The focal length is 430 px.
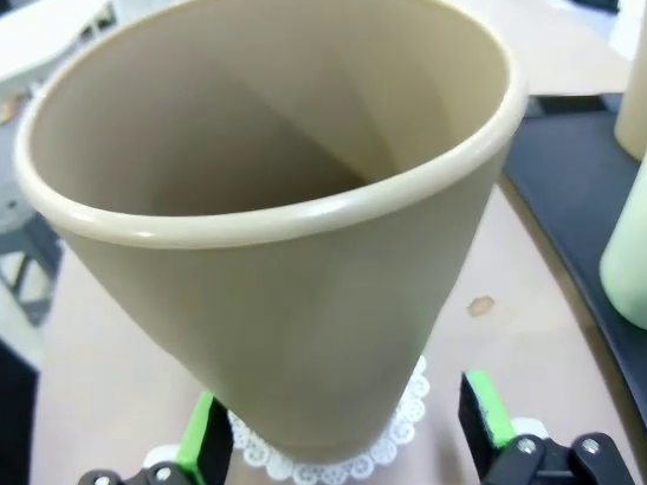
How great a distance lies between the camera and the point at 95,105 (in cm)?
8.4

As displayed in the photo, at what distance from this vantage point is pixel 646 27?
8.43 inches

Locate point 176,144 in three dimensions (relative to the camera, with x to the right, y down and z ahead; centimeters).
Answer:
(-3.9, -2.6, 10.8)

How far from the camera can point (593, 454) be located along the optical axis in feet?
0.259

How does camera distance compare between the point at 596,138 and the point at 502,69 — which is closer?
the point at 502,69

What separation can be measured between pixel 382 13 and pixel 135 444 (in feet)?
0.651

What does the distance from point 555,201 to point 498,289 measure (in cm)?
8.4

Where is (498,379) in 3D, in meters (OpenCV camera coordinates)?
(0.082, 0.064, 0.184)

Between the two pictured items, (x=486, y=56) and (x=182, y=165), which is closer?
(x=486, y=56)

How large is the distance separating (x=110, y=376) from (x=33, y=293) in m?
1.349

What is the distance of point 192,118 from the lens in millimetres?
108

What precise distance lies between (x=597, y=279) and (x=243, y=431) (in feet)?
0.668

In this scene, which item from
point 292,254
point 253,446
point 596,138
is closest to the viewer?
point 292,254

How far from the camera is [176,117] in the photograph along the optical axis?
0.105 meters

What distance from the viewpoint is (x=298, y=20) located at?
0.336 ft

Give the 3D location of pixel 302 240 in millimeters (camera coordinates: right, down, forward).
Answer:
(-2, 0, 49)

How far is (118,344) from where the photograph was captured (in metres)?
0.209

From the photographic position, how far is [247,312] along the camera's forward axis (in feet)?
0.199

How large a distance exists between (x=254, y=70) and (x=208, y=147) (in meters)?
0.025

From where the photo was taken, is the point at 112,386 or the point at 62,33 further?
the point at 62,33

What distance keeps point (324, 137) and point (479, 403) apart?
89 millimetres

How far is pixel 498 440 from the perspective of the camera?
9.6 centimetres

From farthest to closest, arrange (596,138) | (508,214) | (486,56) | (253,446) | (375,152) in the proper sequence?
(596,138) → (508,214) → (253,446) → (375,152) → (486,56)
